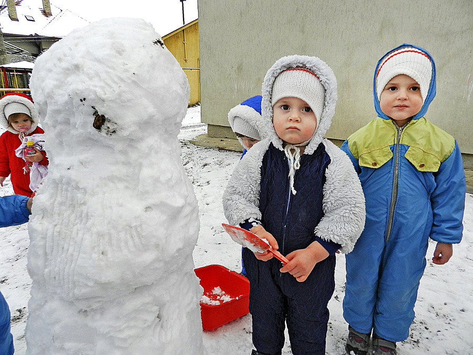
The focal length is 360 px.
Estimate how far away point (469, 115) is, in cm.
260.3
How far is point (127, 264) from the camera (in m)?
0.738
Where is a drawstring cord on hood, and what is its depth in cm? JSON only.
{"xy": [294, 160], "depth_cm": 97.4}
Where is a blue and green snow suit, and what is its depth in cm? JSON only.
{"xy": [400, 215], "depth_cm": 109.8}
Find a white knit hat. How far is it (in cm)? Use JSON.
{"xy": [405, 67], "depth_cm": 105.0}
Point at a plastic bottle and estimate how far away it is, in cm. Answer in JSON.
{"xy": [28, 152], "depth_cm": 191.2}
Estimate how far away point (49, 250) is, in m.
0.747
